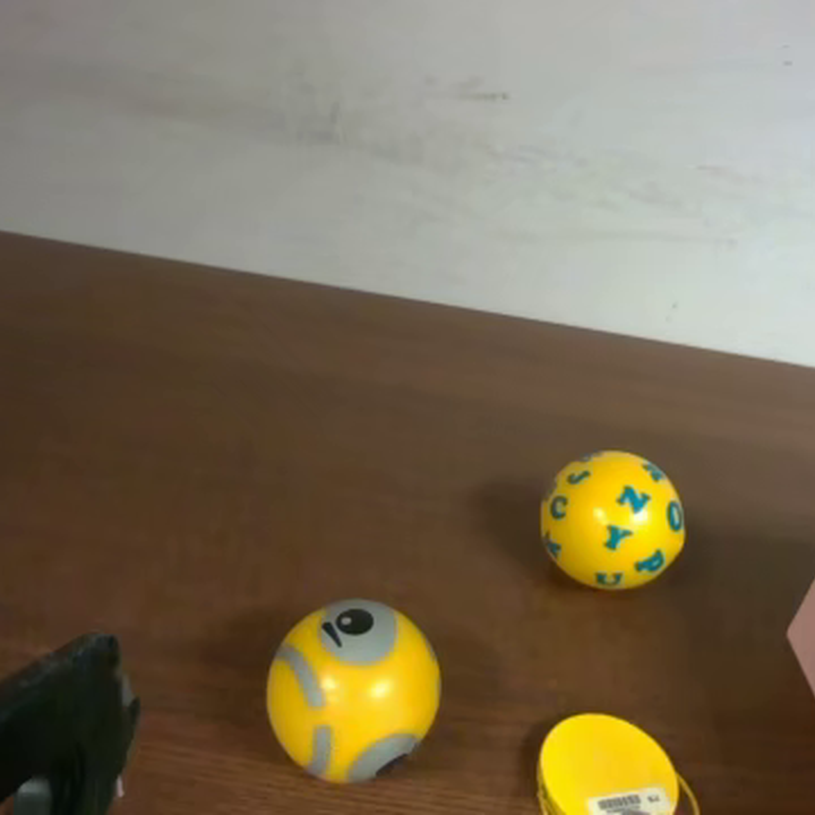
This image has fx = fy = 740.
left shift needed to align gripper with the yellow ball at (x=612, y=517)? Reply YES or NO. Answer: NO.
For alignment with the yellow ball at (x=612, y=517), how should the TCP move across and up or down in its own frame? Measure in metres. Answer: It's 0.054 metres to the right and 0.110 metres down in the gripper's frame.
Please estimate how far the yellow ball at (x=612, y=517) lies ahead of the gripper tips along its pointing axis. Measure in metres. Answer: Close to 0.195 metres.
